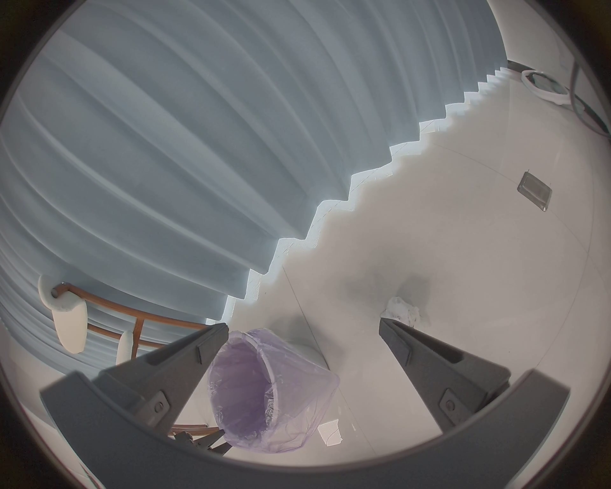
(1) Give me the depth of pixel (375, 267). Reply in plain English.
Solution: The camera sees pixel (375, 267) at a depth of 440 mm.
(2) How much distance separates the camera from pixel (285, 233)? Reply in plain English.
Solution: The depth at pixel (285, 233) is 598 mm.
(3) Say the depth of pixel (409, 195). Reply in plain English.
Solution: In this image, the depth of pixel (409, 195) is roughly 461 mm.
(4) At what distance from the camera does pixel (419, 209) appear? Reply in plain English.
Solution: Pixel (419, 209) lies at roughly 424 mm from the camera.
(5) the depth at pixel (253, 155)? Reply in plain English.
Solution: Along the camera's viewing axis, pixel (253, 155) is 391 mm out.
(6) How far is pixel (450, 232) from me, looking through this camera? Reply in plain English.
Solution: Pixel (450, 232) appears at a camera distance of 346 mm.
